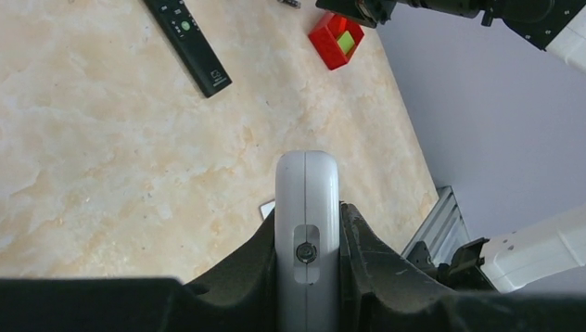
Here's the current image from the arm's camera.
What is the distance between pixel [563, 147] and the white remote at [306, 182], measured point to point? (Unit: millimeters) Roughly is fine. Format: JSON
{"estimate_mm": 767}
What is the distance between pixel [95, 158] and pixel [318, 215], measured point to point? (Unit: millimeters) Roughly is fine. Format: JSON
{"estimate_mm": 279}
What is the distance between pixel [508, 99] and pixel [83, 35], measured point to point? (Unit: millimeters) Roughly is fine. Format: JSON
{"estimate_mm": 687}
